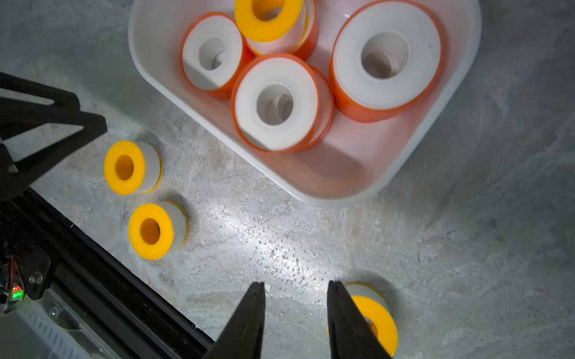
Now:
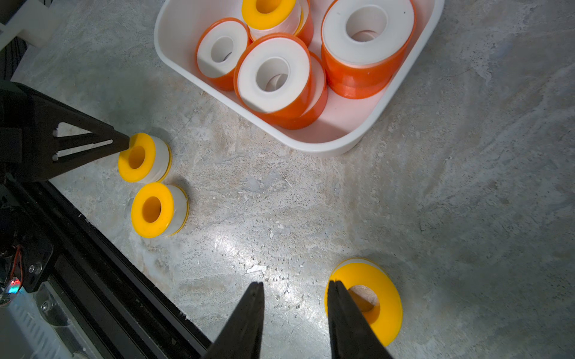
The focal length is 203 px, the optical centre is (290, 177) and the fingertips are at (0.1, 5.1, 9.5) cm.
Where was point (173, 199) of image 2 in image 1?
[171, 222]
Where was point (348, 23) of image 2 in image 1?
[364, 50]
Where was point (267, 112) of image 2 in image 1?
[270, 149]
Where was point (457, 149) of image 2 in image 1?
[463, 184]
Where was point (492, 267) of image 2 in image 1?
[479, 297]
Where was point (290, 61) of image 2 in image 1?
[296, 90]
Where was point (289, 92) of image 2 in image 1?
[294, 130]
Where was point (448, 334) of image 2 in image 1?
[434, 349]
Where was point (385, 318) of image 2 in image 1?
[381, 335]
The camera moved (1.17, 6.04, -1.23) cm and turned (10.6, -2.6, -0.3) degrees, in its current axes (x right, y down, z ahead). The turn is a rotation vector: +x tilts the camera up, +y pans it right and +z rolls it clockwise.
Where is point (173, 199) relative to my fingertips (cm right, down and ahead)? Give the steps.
In image 1: (171, 222)
Lens distortion: small
Corrected for the turn = (171, 222) rotated by (-10.6, 2.6, 0.3) degrees = (176, 261)
Disparity in y = 261 - 199 = 62 px
Pixels from centre = 261 - 177 = 84 px
Depth = (focal length * move down - pixels from centre * move ahead) / disparity = (203 * 6.04 - 84 * (-1.23)) / 62 = (1226.12 - (-103.32)) / 62 = 1329.44 / 62 = 21.4 cm
Right of the camera ~ -12.4 cm
Down from the camera ~ 2.2 cm
Offset = (right, down, depth) - fingertips = (-12.4, 2.2, 21.4) - (0.1, 5.1, 9.5) = (-12.5, -2.9, 11.9) cm
Between the fingers? no
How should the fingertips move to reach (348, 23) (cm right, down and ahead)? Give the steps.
In image 1: (364, 50)
Lens distortion: small
Corrected for the turn = (364, 50) rotated by (-10.6, 2.6, 0.3) degrees = (368, 96)
Disparity in y = 96 - 23 = 73 px
Pixels from centre = 96 - 177 = -81 px
Depth = (focal length * move down - pixels from centre * move ahead) / disparity = (203 * 6.04 - (-81) * (-1.23)) / 73 = (1226.12 - 99.63) / 73 = 1126.49 / 73 = 15.4 cm
Right of the camera ~ 4.4 cm
Down from the camera ~ -10.9 cm
Offset = (right, down, depth) - fingertips = (4.4, -10.9, 15.4) - (0.1, 5.1, 9.5) = (4.3, -16.0, 5.9) cm
Between the fingers? no
